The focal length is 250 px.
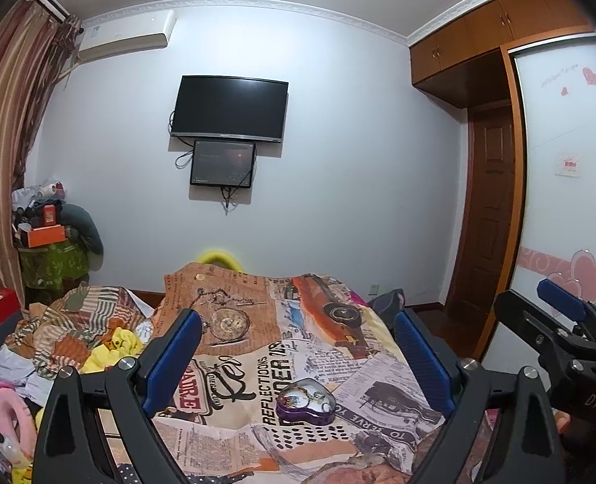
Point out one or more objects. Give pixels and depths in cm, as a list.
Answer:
- smaller dark screen [222, 164]: 143.2 cm
- purple heart-shaped tin box [305, 402]: 36.5 cm
- newspaper-print bedspread [257, 439]: 27.8 cm
- black wall-mounted television [229, 108]: 137.0 cm

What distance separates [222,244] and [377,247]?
1.156 metres

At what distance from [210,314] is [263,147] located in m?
1.172

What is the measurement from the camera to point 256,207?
5.290ft

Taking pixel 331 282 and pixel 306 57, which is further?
pixel 306 57

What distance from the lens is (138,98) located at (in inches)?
49.27

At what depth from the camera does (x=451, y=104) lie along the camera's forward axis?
1791 mm

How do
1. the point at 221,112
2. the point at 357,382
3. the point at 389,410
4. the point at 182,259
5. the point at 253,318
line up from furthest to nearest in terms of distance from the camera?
the point at 182,259 → the point at 221,112 → the point at 253,318 → the point at 357,382 → the point at 389,410

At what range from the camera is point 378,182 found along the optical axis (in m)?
1.774

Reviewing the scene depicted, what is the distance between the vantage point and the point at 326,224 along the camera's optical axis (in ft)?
5.726

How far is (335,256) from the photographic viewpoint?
5.958 feet

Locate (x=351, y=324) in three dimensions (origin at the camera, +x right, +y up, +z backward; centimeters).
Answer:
(19.9, -30.2, -86.7)

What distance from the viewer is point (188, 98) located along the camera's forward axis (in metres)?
1.287

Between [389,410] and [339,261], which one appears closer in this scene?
[389,410]

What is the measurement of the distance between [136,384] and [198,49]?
6.493 feet

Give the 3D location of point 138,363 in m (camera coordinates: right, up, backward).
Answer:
(-0.060, -0.045, -0.071)

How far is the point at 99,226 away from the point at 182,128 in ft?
2.994

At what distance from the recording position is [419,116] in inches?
68.81
